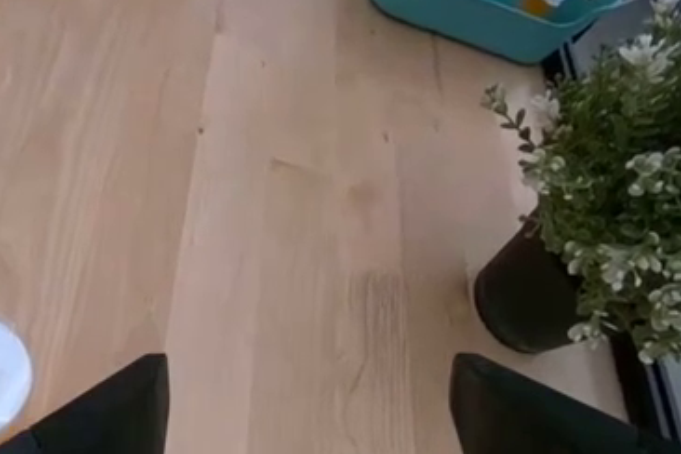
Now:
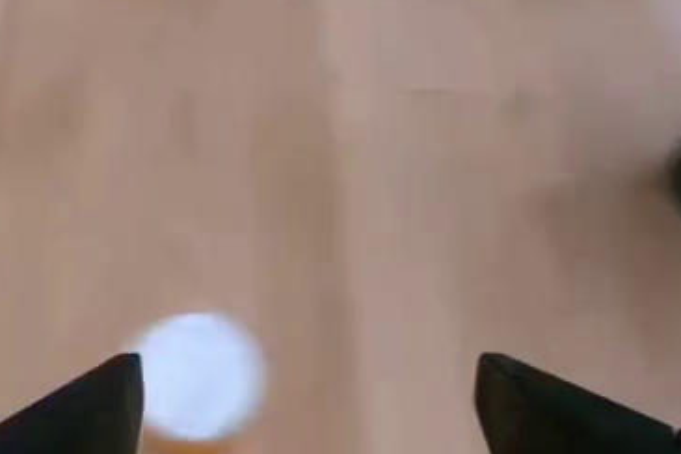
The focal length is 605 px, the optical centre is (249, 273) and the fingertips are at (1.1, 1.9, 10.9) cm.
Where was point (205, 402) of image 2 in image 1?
out of view
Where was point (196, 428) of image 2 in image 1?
out of view
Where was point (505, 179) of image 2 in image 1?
[335, 259]
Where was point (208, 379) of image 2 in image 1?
out of view
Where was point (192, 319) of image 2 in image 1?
out of view
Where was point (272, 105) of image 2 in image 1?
[138, 140]
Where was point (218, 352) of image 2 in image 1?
[1, 362]
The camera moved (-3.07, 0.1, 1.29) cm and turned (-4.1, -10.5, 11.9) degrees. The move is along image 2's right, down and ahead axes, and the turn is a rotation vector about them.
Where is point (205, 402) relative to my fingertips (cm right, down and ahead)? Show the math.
Same point in image 1: out of view, so can't triangulate
Depth ≈ 20.0 cm
Right of the camera = (x - centre x) * depth / focal length = (205 - 249) * 20.0 / 605 = -1.5 cm
Down from the camera = (y - centre y) * depth / focal length = (402 - 273) * 20.0 / 605 = 4.3 cm
From the fingertips = (right, down, depth) - fingertips = (-1.5, 4.3, 20.0) - (1.1, 1.9, 10.9) = (-2.6, 2.4, 9.1) cm
Between the fingers? no
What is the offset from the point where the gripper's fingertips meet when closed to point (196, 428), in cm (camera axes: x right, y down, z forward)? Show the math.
Same point in image 1: out of view, so can't triangulate
Depth ≈ 19.6 cm
Right of the camera = (x - centre x) * depth / focal length = (196 - 249) * 19.6 / 605 = -1.7 cm
Down from the camera = (y - centre y) * depth / focal length = (428 - 273) * 19.6 / 605 = 5.0 cm
From the fingertips = (right, down, depth) - fingertips = (-1.7, 5.0, 19.6) - (1.1, 1.9, 10.9) = (-2.8, 3.1, 8.7) cm
Between the fingers? no
